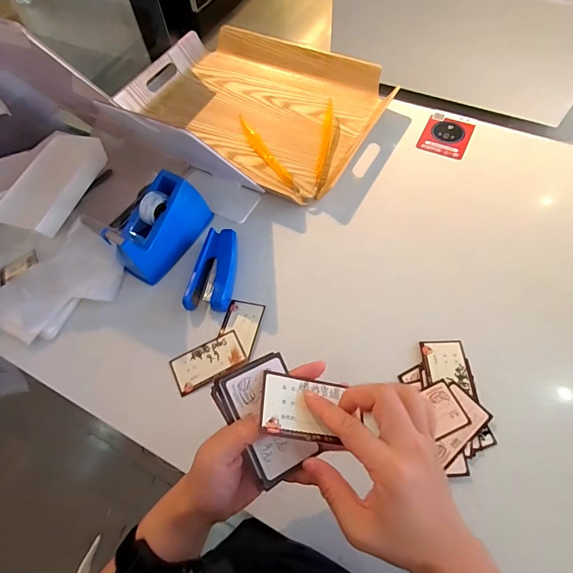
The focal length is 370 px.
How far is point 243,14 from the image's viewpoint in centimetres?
240.2

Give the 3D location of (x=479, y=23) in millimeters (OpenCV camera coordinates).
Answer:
(843, -1149, 1610)

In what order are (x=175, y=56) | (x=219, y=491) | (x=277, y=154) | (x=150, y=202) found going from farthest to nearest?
(x=175, y=56)
(x=277, y=154)
(x=150, y=202)
(x=219, y=491)

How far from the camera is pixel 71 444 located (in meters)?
1.341

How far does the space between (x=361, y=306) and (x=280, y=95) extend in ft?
1.447

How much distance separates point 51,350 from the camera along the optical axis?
477 millimetres

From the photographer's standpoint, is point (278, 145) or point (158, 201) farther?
point (278, 145)

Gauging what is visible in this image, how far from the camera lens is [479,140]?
1.967 ft

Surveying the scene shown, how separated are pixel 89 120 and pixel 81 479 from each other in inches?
49.58

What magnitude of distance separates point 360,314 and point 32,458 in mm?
1383

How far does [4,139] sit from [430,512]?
74.6cm

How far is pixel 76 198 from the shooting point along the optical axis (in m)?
0.500

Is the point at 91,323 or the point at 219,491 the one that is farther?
the point at 91,323

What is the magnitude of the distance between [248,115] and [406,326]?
44.7 cm

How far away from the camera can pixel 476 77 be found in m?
1.747

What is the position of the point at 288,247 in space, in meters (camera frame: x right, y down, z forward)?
(0.003, -0.057, 0.528)

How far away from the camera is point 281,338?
1.528ft

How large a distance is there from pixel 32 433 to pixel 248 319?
4.223ft

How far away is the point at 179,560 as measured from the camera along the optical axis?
0.942 ft

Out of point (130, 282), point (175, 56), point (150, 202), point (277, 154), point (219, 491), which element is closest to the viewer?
point (219, 491)

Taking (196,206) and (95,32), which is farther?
(95,32)

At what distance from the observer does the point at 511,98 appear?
172.9cm

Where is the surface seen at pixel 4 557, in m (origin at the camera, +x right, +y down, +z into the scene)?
(-0.891, 0.856, 1.165)
